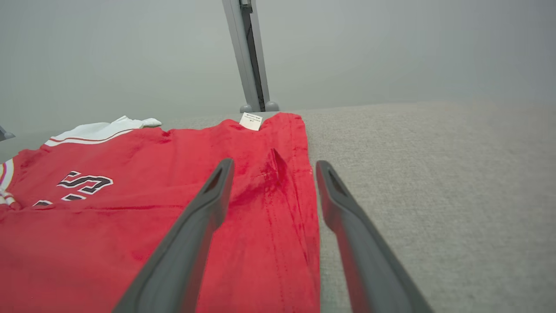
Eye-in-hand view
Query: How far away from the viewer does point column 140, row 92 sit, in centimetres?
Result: I'd estimate 63.9 centimetres.
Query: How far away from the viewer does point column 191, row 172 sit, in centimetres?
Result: I'd estimate 21.3 centimetres.
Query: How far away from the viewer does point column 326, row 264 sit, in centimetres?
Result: I'd estimate 13.4 centimetres.
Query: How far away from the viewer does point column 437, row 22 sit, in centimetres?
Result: I'd estimate 46.4 centimetres.
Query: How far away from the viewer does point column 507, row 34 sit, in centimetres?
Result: I'd estimate 45.5 centimetres.
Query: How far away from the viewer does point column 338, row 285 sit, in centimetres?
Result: I'd estimate 12.4 centimetres.
